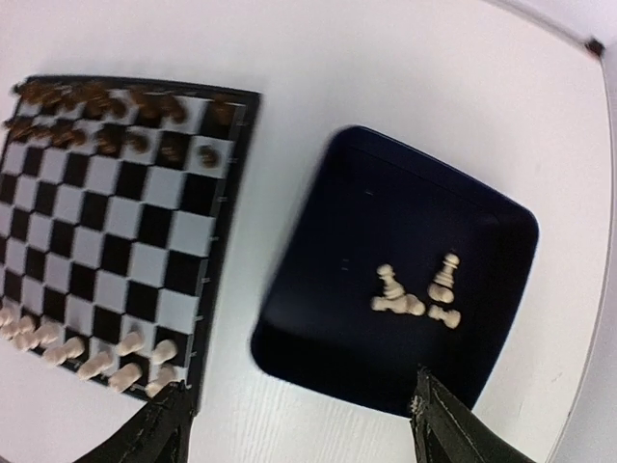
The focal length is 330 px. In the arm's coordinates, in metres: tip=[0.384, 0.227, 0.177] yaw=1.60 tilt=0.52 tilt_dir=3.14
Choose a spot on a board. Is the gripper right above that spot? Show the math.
Board: pixel (114, 236)
Where the gripper would land: (295, 307)
Offset right in the image ≈ -0.154 m
Offset up in the image ≈ 0.059 m
Image right, in the arm's axes = (cos(yaw), sin(yaw)) = (cos(1.60), sin(1.60)) = (-0.029, 1.000)
Image up, in the arm's axes = (-sin(yaw), cos(yaw)) = (-1.000, -0.029)
Move = offset right × image right + offset up × image up = -0.154 × (-0.029, 1.000) + 0.059 × (-1.000, -0.029) = (-0.055, -0.156) m
New position = tip + move = (0.384, 0.227) + (-0.055, -0.156) = (0.329, 0.071) m
Distance to move = √((-0.055)² + (-0.156)²) = 0.165 m
Lined up (within 0.02 m)? 0.165 ≥ 0.02, so no
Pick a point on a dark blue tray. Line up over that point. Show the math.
Dark blue tray: pixel (384, 203)
Where the gripper would land: (295, 307)
Offset right in the image ≈ 0.076 m
Offset up in the image ≈ 0.085 m
Image right, in the arm's axes = (cos(yaw), sin(yaw)) = (cos(1.60), sin(1.60)) = (-0.029, 1.000)
Image up, in the arm's axes = (-sin(yaw), cos(yaw)) = (-1.000, -0.029)
Move = offset right × image right + offset up × image up = 0.076 × (-0.029, 1.000) + 0.085 × (-1.000, -0.029) = (-0.087, 0.074) m
New position = tip + move = (0.384, 0.227) + (-0.087, 0.074) = (0.297, 0.301) m
Distance to move = √((-0.087)² + 0.074²) = 0.114 m
Lined up already (within 0.02 m)? 0.114 ≥ 0.02, so no
